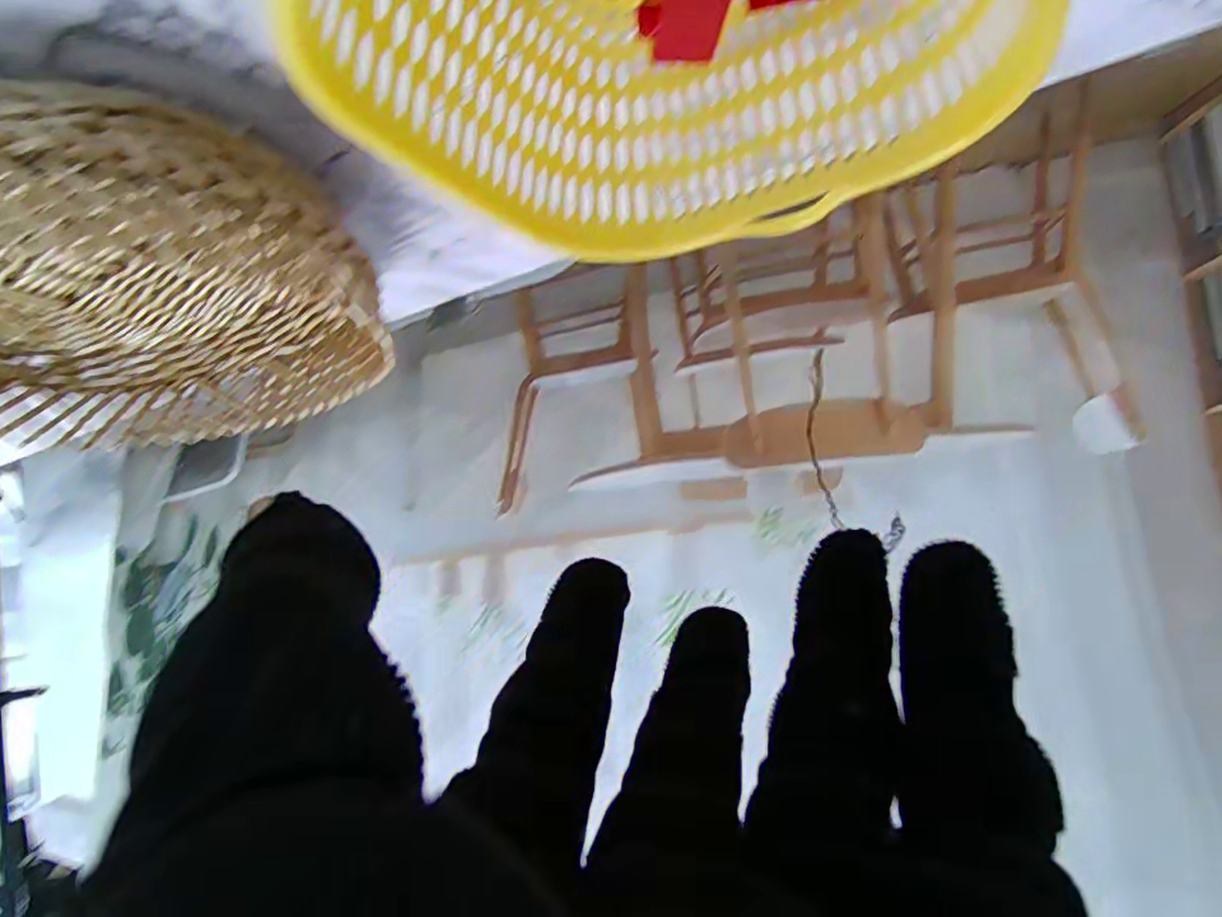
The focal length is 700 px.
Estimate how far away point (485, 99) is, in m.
0.21
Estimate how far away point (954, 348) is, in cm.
62.4
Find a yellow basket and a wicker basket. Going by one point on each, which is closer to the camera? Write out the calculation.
Yellow basket: pixel (635, 157), depth ≈ 24.9 cm
Wicker basket: pixel (110, 288), depth ≈ 36.0 cm
Comparison: 24.9 < 36.0
Closer: yellow basket
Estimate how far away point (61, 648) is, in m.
1.11
